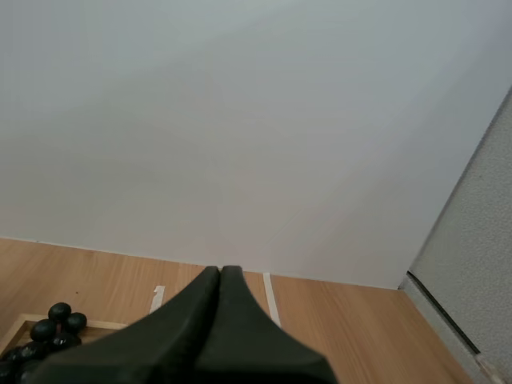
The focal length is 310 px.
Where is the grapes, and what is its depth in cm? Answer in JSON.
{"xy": [52, 324], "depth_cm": 29.4}
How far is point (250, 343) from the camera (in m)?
0.06
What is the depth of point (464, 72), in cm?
40.6
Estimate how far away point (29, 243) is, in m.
0.45
